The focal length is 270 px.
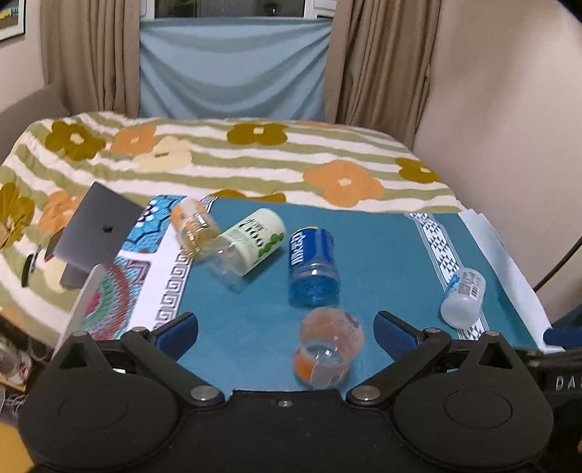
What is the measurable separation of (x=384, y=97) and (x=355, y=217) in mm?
1241

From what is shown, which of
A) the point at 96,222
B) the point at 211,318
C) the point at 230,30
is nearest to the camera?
the point at 211,318

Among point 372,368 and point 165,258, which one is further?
point 165,258

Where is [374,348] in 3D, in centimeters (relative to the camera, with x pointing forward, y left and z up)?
(30.6, -10.4, -13.6)

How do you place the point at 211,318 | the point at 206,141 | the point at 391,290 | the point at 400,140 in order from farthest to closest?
the point at 400,140 > the point at 206,141 > the point at 391,290 > the point at 211,318

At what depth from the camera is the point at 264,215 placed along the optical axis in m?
0.373

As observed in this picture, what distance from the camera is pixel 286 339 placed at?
1.012 ft

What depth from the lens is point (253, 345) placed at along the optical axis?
0.977 feet

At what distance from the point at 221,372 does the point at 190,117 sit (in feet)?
5.273

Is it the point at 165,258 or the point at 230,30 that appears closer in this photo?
the point at 165,258

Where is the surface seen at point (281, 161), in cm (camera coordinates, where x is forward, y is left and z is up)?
(98.7, 3.4, 27.7)

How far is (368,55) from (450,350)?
60.74 inches

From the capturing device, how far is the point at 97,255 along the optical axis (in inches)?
21.02

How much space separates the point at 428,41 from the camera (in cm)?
105.8

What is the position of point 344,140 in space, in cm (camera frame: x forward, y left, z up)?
(116.9, -24.1, 43.6)

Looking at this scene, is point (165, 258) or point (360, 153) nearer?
point (165, 258)

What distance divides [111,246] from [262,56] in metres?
1.300

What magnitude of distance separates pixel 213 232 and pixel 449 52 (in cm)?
144.2

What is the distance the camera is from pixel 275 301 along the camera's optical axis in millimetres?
346

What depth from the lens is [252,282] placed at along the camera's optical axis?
0.365 m

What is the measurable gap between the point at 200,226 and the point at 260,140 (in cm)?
82.9

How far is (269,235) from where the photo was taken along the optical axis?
36.3 cm

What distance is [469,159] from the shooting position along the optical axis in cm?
99.0
